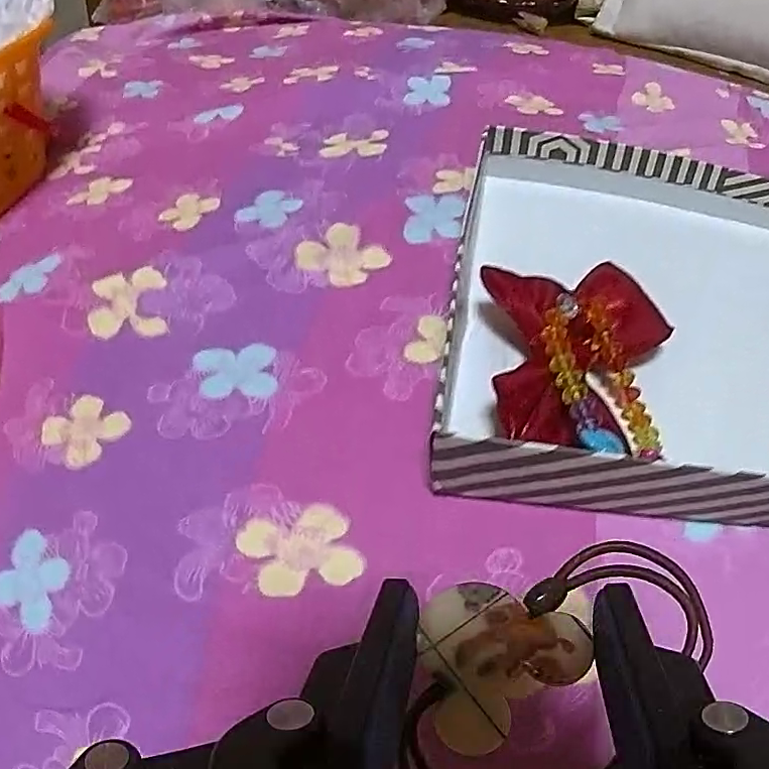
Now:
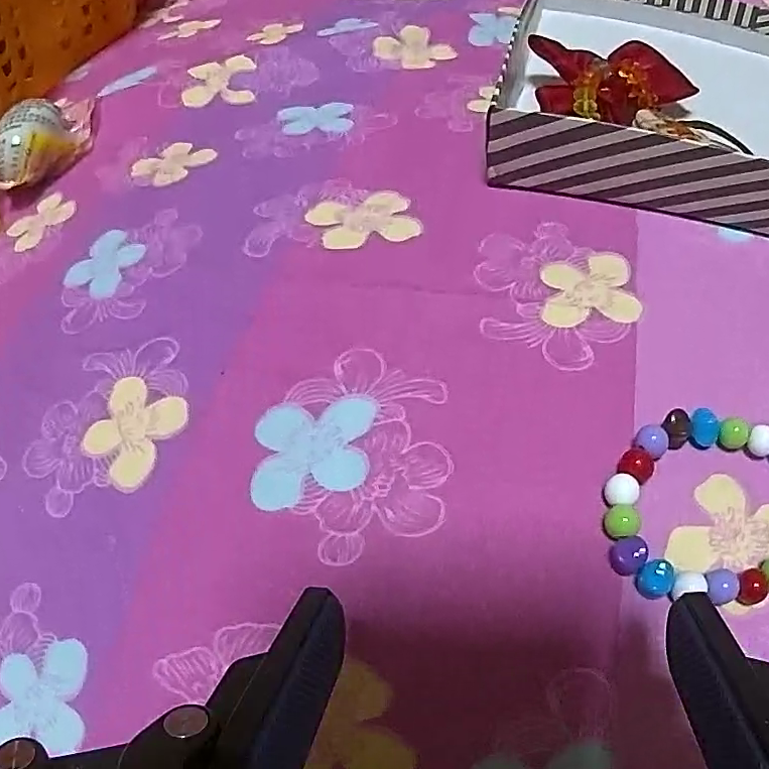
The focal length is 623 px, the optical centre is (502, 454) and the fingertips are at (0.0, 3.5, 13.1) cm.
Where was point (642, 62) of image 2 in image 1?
[612, 298]
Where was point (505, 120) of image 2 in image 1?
[456, 444]
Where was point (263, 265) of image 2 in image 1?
[198, 612]
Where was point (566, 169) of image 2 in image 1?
[523, 485]
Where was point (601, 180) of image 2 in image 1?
[561, 494]
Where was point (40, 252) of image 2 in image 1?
out of view
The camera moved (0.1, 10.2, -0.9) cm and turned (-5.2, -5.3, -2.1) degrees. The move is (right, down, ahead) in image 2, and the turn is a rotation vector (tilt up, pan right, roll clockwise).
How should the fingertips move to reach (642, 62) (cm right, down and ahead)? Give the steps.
Same point in image 1: (612, 298)
Lens distortion: too large to triangulate
Depth ≈ 25.5 cm
Right of the camera ≈ 6.9 cm
Down from the camera ≈ -19.1 cm
Offset = (right, down, depth) - fingertips = (6.9, -19.1, 25.5) - (0.0, 3.5, 13.1) = (6.9, -22.6, 12.4) cm
Between the fingers? no
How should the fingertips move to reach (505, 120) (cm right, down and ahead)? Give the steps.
Same point in image 1: (456, 444)
Lens distortion: too large to triangulate
Depth ≈ 20.6 cm
Right of the camera ≈ 0.1 cm
Down from the camera ≈ -12.3 cm
Offset = (right, down, depth) - fingertips = (0.1, -12.3, 20.6) - (0.0, 3.5, 13.1) = (0.1, -15.8, 7.5) cm
Between the fingers? no
